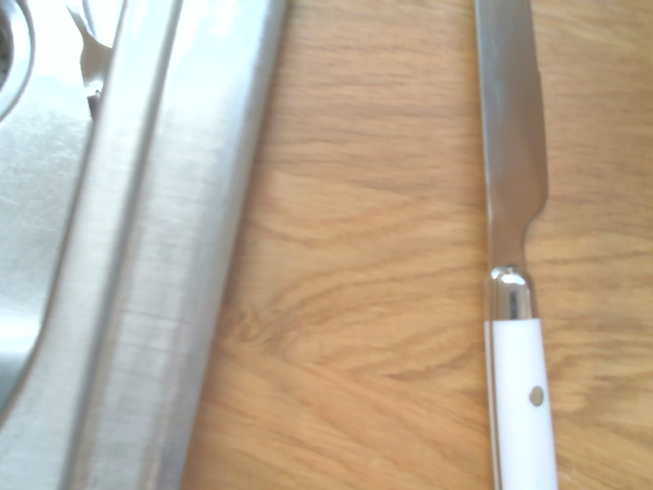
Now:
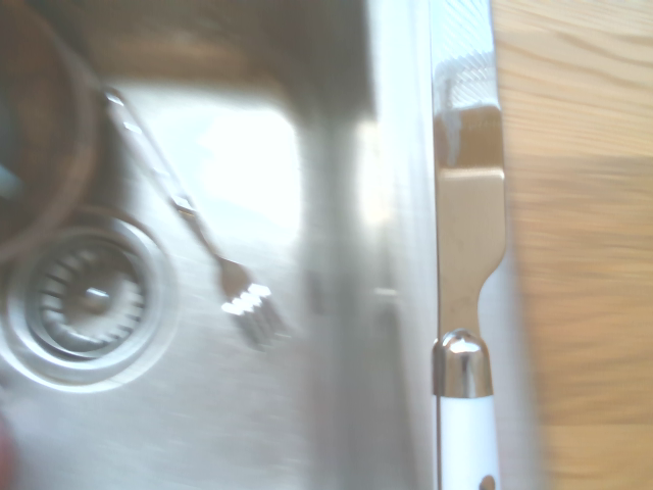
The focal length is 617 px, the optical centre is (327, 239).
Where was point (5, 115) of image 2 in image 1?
out of view
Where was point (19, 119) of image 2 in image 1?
out of view
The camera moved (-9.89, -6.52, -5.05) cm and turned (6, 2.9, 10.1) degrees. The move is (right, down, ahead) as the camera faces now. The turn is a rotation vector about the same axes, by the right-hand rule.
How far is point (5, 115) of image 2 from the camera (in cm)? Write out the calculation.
Match in image 1: out of view, so can't triangulate
Estimated depth ≈ 40.3 cm
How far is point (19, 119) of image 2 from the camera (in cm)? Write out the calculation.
Match in image 1: out of view, so can't triangulate
Estimated depth ≈ 40.8 cm
